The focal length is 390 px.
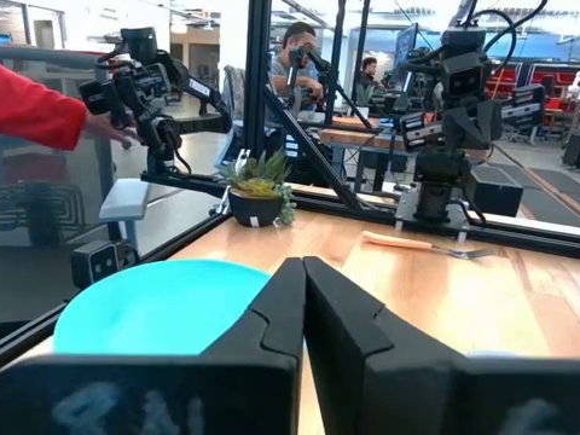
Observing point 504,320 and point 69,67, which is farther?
point 69,67

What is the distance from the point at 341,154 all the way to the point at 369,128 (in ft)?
0.593

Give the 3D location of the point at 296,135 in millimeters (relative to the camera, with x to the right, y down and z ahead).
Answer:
(11, -156, 753)

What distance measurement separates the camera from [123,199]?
2.914 ft

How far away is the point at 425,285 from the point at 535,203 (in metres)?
3.610

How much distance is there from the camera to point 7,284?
2.904 feet

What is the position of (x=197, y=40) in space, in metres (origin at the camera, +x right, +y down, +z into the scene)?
(-0.934, -1.786, 3.877)

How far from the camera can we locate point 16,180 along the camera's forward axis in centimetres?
102.8

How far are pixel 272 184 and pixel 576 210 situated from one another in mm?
3689

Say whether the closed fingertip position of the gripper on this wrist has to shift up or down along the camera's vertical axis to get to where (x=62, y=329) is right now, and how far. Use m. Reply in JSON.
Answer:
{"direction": "down", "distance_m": 0.086}

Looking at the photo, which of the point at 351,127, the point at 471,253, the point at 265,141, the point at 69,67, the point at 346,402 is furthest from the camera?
the point at 351,127

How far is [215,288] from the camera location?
0.472 metres

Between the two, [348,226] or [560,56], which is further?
[560,56]

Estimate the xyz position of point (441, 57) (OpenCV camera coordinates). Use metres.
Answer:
(0.226, -0.241, 0.602)

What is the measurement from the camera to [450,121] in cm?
58.9

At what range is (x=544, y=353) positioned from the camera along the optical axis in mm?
415

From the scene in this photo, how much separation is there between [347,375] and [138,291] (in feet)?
1.366

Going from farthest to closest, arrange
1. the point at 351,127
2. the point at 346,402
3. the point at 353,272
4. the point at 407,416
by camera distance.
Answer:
the point at 351,127 > the point at 353,272 > the point at 346,402 > the point at 407,416

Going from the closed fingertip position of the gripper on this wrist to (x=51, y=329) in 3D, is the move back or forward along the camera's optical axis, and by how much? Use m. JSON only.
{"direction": "forward", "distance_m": 0.261}

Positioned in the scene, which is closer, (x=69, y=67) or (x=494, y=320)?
(x=494, y=320)

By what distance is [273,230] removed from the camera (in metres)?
0.682

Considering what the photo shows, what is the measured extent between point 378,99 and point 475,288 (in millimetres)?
2088

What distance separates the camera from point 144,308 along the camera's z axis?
0.419m

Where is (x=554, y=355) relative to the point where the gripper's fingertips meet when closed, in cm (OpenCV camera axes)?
(26.2, 12.1, 30.3)

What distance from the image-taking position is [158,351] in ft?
1.165

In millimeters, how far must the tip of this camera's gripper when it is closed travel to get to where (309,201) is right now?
686

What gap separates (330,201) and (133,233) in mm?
502
